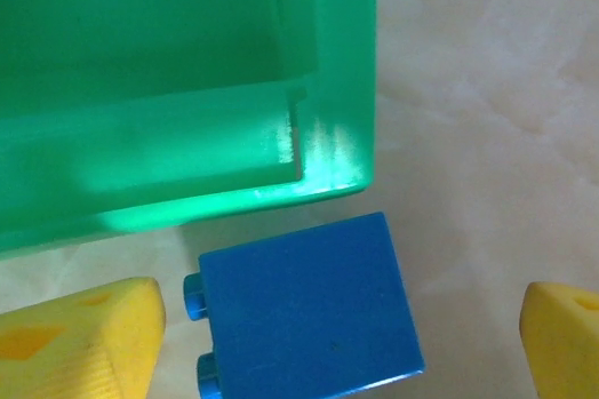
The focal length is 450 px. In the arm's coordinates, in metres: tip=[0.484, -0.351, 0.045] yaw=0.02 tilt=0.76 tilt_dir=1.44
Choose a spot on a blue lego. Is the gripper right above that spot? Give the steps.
Blue lego: pixel (305, 319)
Where the gripper would land: (342, 303)
Offset right in the image ≈ -0.008 m
Offset up in the image ≈ -0.003 m
Image right, in the arm's axes = (cos(yaw), sin(yaw)) = (cos(0.02), sin(0.02)) = (1.000, 0.020)
Image up, in the arm's axes = (-sin(yaw), cos(yaw)) = (-0.020, 1.000)
Move = offset right × image right + offset up × image up = -0.008 × (1.000, 0.020) + (-0.003) × (-0.020, 1.000) = (-0.008, -0.003) m
New position = tip + move = (0.484, -0.351) + (-0.008, -0.003) = (0.476, -0.354) m
Length of the move = √((-0.008)² + (-0.003)²) = 0.009 m
Lined up (within 0.02 m)? 0.009 < 0.02, so yes
